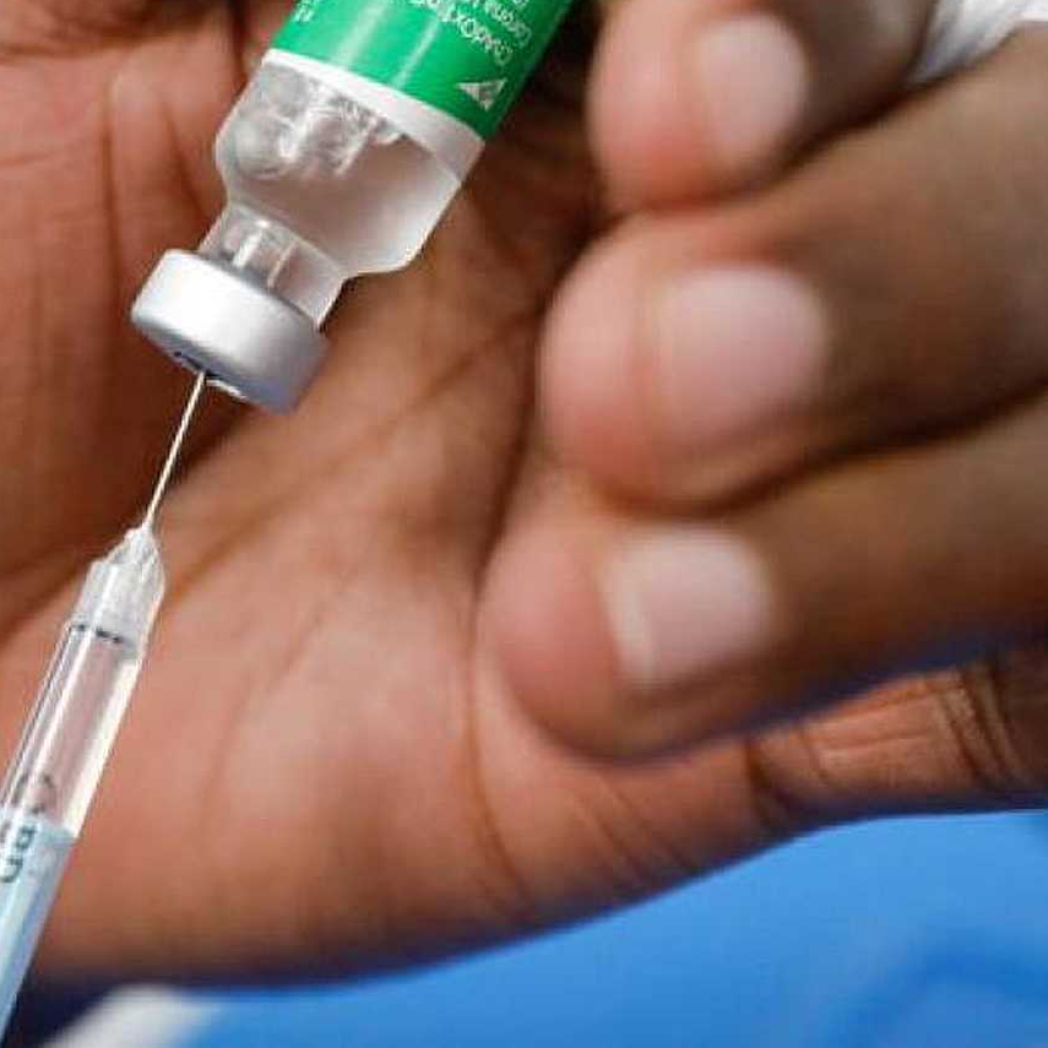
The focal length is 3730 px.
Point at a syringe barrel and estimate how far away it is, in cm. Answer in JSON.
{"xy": [39, 805], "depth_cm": 25.2}
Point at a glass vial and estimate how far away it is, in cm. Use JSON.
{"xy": [402, 70], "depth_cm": 24.0}
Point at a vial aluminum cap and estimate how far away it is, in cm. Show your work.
Position in the image: (228, 330)
Opposite edges: (147, 281), (309, 379)
Span in the image = √((309 − 147)² + (379 − 281)²) = 189 px
Actual span ≈ 1.2 cm
Distance from the camera = focal length × actual span ÷ span in the image = 3730 × 1.2 ÷ 189 = 23.7 cm
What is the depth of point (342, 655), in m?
0.29
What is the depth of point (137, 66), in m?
0.30
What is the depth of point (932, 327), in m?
0.23
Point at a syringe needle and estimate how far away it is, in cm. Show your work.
Position in the image: (172, 450)
Opposite edges: (142, 528), (201, 374)
Span in the image = √((201 − 142)² + (528 − 374)²) = 165 px
Actual span ≈ 1.2 cm
Distance from the camera = focal length × actual span ÷ span in the image = 3730 × 1.2 ÷ 165 = 27.1 cm
